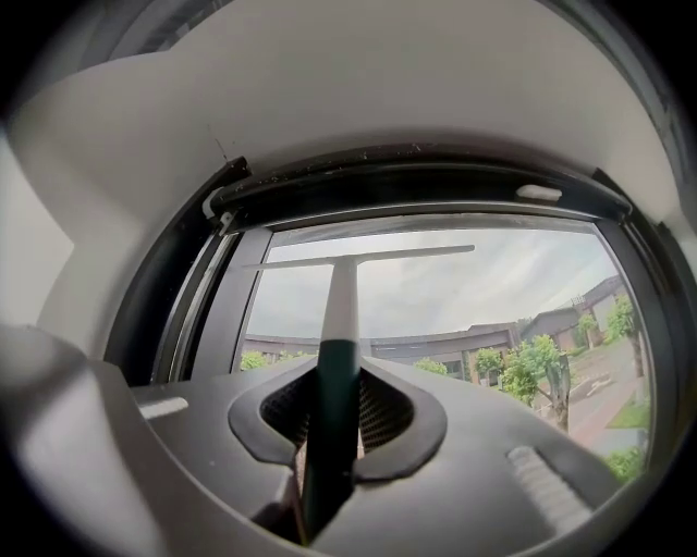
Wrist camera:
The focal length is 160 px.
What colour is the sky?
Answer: Pale grey
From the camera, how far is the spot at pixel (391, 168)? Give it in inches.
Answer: 5.2 inches
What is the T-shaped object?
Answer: A squeegee
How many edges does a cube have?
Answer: A cube has 12 edges.
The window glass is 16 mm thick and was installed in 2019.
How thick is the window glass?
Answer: The window glass is 16 mm thick.
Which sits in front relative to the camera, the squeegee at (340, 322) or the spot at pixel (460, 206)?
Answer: The squeegee at (340, 322)
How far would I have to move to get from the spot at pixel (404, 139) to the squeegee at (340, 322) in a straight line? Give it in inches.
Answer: 11.5 inches
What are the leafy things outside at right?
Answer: Trees
